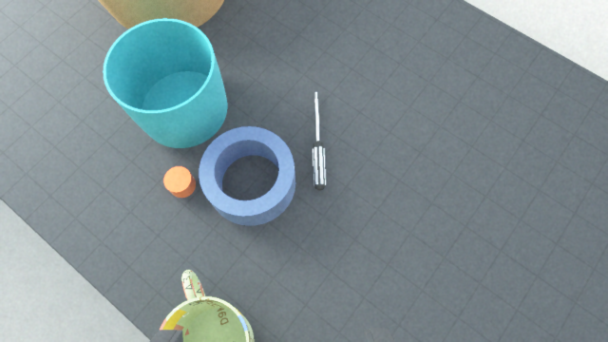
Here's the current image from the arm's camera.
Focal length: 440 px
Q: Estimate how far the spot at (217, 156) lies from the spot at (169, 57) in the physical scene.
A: 0.164 meters
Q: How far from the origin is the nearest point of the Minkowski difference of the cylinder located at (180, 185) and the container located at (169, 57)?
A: 0.033 meters
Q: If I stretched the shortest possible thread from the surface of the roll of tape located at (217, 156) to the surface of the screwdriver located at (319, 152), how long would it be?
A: 0.023 meters
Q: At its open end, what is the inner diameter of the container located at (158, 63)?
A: 0.119 meters
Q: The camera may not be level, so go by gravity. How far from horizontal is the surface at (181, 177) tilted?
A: 0°
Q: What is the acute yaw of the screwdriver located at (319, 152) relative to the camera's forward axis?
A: 1°
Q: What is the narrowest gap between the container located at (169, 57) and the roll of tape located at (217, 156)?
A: 0.027 meters
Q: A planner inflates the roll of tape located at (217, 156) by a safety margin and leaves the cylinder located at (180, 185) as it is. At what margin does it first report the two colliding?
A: 0.016 meters
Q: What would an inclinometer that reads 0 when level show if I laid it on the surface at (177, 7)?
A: 81°
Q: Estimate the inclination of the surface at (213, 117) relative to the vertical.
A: 3°
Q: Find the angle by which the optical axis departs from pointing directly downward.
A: 20°
